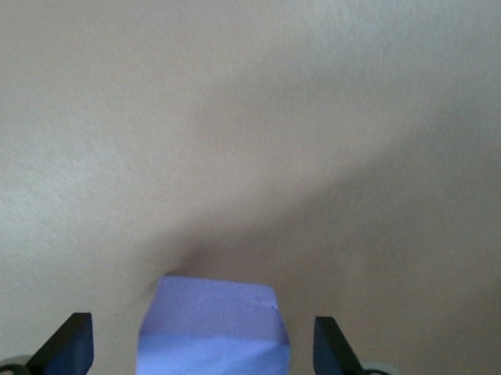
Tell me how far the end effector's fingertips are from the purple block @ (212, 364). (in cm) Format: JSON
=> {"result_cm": 2.0}
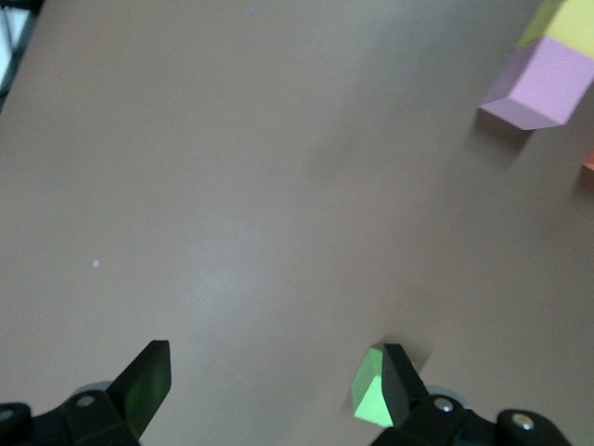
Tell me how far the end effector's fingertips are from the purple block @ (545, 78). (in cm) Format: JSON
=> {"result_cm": 35.1}
